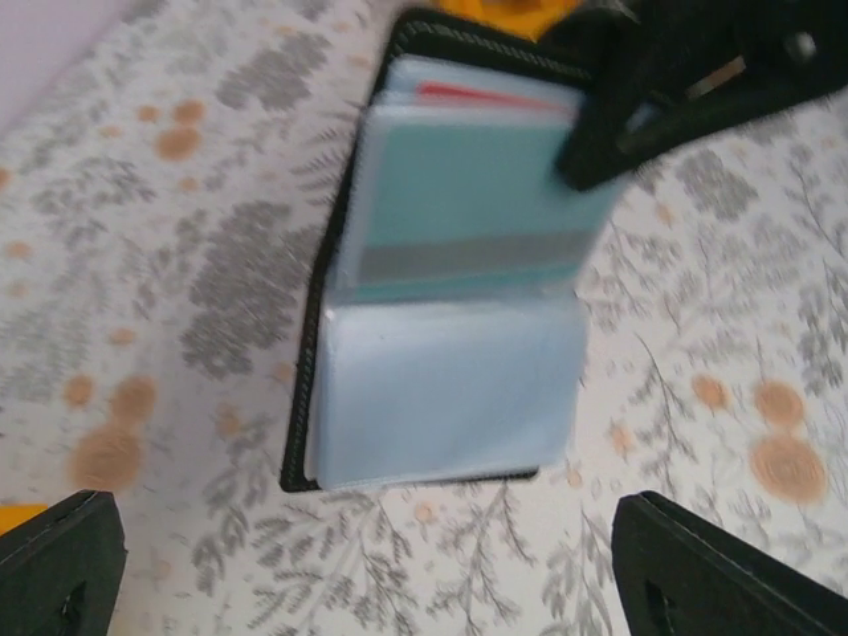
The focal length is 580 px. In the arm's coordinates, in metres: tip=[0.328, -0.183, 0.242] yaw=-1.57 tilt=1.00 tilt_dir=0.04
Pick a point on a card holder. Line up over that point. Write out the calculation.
Card holder: pixel (435, 36)
Going straight down, the gripper lands at: (396, 627)
Gap right in the picture ≈ 0.017 m
Gap up in the picture ≈ 0.105 m
Picture right, in the arm's axes = (cos(yaw), sin(yaw)) = (cos(-1.57), sin(-1.57)) = (0.001, -1.000)
Picture up, in the arm's axes = (-sin(yaw), cos(yaw)) = (1.000, 0.001)
Move = gap right * picture right + gap up * picture up = 0.017 * (0.001, -1.000) + 0.105 * (1.000, 0.001) = (0.105, -0.017) m
Target = tip + move = (0.328, -0.183) + (0.105, -0.017) = (0.433, -0.200) m
Length of the move = sqrt(0.105^2 + (-0.017)^2) = 0.106 m
Lined up before the move (within 0.02 m)? 0.106 >= 0.02, so no
